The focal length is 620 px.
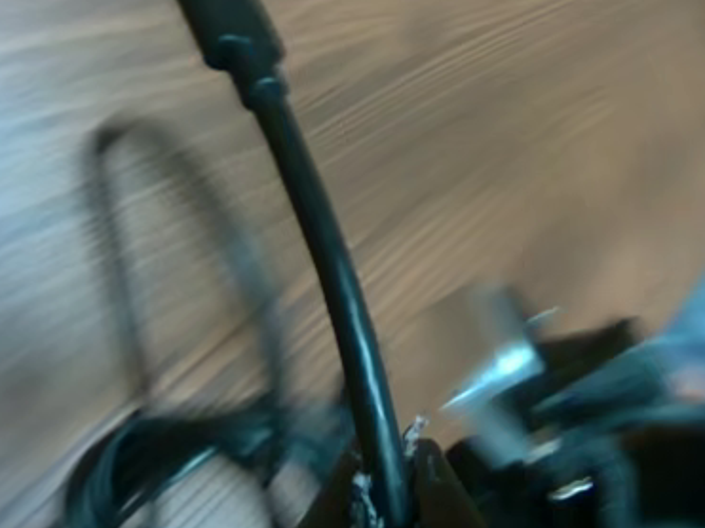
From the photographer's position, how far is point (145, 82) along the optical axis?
1.036 ft

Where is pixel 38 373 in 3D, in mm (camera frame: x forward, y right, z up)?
(283, -137, -48)

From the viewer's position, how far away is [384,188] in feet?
1.34

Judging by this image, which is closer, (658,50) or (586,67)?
(586,67)

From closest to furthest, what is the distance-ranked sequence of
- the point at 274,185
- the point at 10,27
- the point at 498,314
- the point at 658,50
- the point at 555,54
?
1. the point at 498,314
2. the point at 10,27
3. the point at 274,185
4. the point at 555,54
5. the point at 658,50

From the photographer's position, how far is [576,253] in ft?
1.77

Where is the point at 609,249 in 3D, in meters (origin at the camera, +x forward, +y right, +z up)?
(0.573, 0.246, 0.014)

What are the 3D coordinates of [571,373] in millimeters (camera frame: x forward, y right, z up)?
(153, 55, -28)

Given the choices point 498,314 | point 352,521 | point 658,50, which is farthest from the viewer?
point 658,50

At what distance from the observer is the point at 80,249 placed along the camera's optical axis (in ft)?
0.97

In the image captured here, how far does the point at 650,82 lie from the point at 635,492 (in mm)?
577

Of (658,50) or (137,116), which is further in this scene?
(658,50)

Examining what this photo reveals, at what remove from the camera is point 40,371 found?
284 mm

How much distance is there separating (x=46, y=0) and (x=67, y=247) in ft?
0.37

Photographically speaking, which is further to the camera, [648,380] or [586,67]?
[586,67]

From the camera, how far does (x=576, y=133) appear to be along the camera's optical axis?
0.55 m

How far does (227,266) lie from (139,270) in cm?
4.6

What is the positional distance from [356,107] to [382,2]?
0.08m

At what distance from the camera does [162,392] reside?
315 millimetres

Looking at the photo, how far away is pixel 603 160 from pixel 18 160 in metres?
0.49

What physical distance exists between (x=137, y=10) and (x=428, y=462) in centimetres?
30.4

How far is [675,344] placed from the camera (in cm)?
99.6

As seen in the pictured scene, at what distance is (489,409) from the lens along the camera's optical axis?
15.9cm
